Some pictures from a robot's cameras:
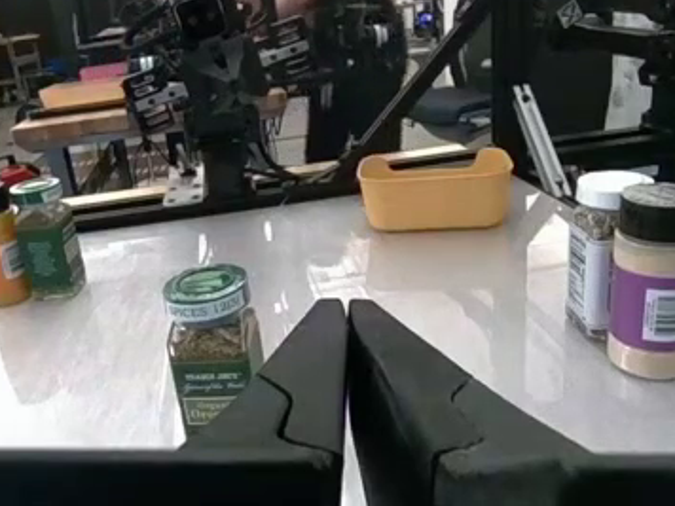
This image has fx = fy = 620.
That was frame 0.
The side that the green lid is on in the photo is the left.
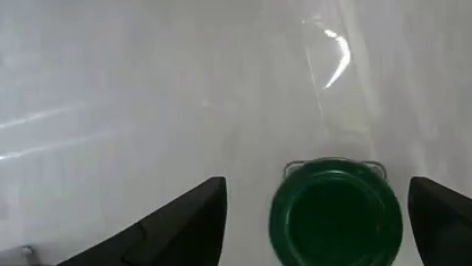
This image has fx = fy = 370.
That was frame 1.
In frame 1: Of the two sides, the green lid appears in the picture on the right.
